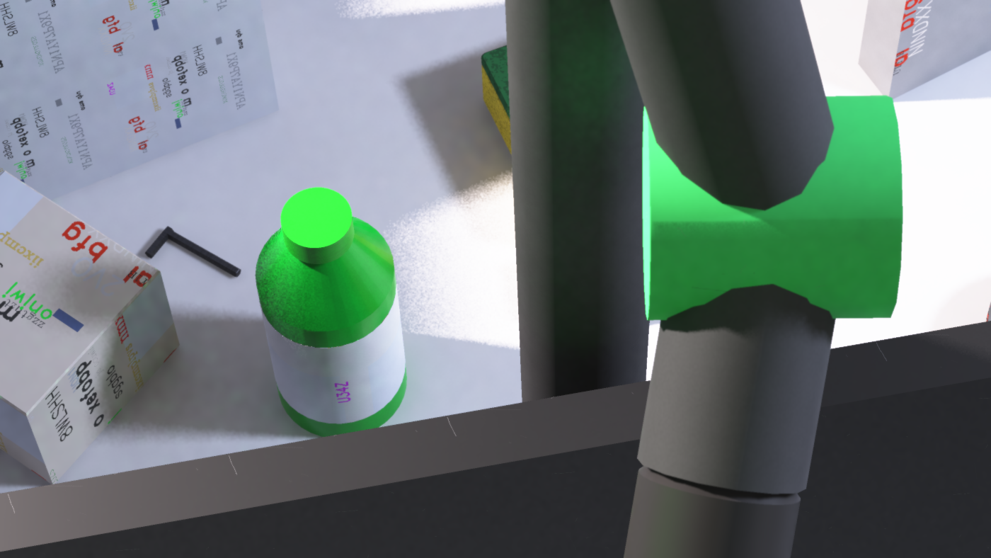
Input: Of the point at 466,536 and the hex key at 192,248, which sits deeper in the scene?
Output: the hex key at 192,248
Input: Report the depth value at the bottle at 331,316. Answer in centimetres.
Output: approx. 111.1cm
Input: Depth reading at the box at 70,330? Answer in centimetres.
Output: approx. 115.2cm
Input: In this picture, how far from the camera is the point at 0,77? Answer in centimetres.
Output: approx. 117.7cm
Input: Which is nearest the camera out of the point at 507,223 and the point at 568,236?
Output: the point at 568,236
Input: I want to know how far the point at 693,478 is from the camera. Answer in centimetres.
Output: approx. 65.7cm
